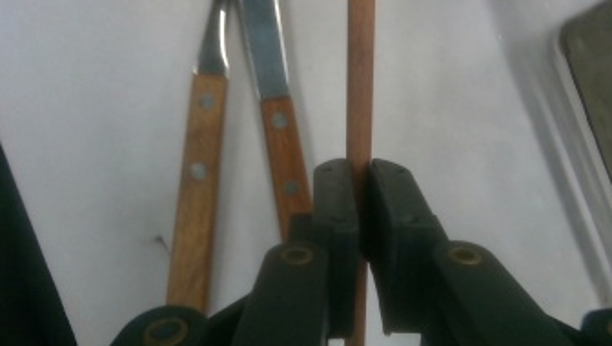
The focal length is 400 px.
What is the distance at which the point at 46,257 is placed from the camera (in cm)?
16.6

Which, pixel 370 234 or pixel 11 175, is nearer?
pixel 370 234

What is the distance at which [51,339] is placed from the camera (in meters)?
0.183

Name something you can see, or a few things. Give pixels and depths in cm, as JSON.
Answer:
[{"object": "thin brown wooden chopstick", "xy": [359, 55], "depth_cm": 8.2}]

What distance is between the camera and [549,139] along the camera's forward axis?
0.574 feet

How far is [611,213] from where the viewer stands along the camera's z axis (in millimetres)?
176

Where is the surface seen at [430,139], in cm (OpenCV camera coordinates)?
(5.5, -1.5, 17.3)

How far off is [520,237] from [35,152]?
0.211 meters

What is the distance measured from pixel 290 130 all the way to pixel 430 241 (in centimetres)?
9.6

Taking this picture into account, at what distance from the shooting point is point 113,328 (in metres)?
0.167

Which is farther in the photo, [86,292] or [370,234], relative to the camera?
[86,292]

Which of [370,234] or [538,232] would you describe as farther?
[538,232]

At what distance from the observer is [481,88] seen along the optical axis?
6.85 inches

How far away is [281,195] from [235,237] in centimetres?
2.9

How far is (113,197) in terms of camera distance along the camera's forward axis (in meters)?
0.167

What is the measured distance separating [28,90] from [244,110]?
89mm

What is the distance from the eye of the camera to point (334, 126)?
171 millimetres

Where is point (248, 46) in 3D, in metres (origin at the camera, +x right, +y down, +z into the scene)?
(-0.023, -0.052, 0.161)
